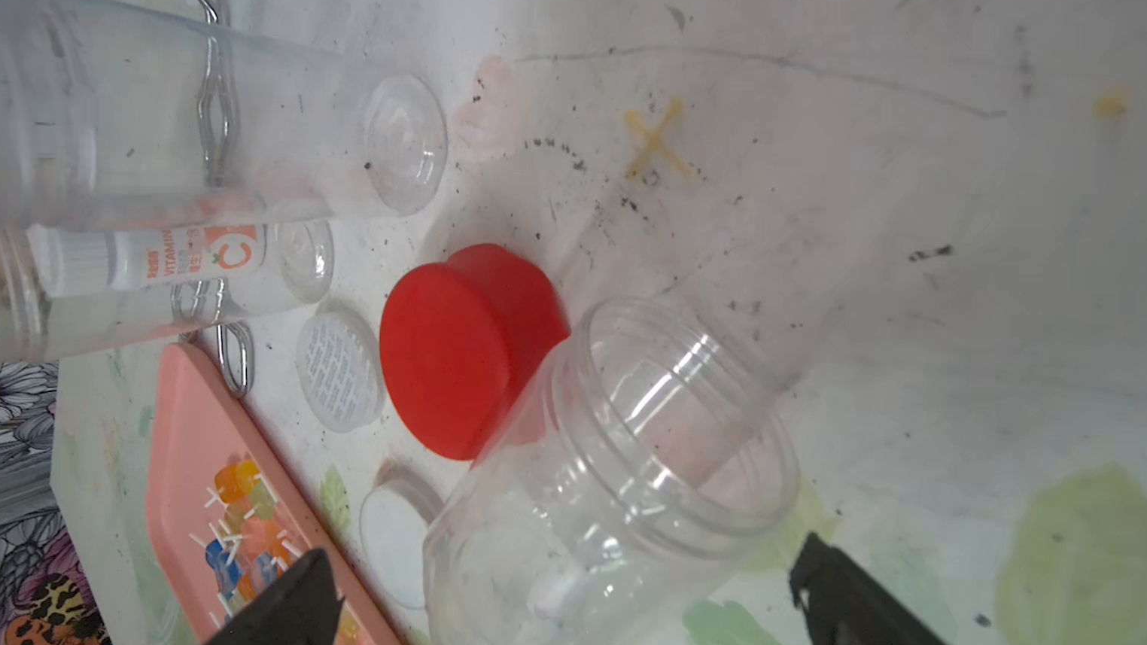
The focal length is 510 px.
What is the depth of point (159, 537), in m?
0.430
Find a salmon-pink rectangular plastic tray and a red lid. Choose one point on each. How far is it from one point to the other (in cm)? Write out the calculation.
Salmon-pink rectangular plastic tray: at (231, 518), depth ≈ 34.0 cm
Red lid: at (473, 321), depth ≈ 16.0 cm
Offset across the image ≈ 24.1 cm
Depth offset = 34.0 - 16.0 = 18.0 cm
Total distance = √(offset across the image² + depth offset²) = √(24.1² + 18.0²) = 30.1 cm
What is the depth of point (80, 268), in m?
0.163
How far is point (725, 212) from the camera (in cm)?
14.2
